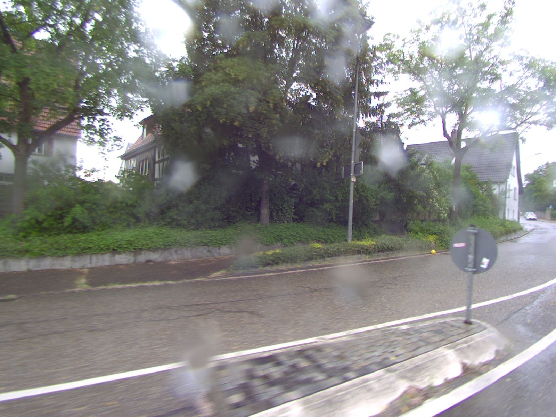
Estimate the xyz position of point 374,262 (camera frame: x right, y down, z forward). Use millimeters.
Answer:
(3110, 1663, 10946)

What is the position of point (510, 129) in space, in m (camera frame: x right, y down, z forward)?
(13.55, -4.39, 19.79)

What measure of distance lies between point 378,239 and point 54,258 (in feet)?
34.7

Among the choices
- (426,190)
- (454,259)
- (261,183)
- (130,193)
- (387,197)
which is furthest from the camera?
(426,190)

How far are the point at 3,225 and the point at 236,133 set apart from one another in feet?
23.2

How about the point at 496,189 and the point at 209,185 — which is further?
the point at 496,189

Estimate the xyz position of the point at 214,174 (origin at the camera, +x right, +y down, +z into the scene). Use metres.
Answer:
(-2.27, -1.16, 12.20)

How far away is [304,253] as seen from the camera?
1066 cm

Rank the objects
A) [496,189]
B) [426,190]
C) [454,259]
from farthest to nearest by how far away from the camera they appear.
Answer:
1. [496,189]
2. [426,190]
3. [454,259]

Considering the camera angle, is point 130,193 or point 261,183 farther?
point 261,183

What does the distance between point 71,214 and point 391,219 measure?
51.6 ft

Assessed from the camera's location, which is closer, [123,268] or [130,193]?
[123,268]

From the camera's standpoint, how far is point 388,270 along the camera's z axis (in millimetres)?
9409

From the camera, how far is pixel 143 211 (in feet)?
42.5

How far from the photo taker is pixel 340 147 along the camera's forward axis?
14709 mm

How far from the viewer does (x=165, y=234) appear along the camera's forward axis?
11.4 metres

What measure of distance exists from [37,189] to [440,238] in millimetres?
15315

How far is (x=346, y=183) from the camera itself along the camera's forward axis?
53.4ft

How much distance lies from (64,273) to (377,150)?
13945mm

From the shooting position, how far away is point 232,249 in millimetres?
12290

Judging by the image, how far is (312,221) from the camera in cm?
1596

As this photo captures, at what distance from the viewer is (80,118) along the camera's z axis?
1145 centimetres

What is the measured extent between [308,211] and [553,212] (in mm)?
79068
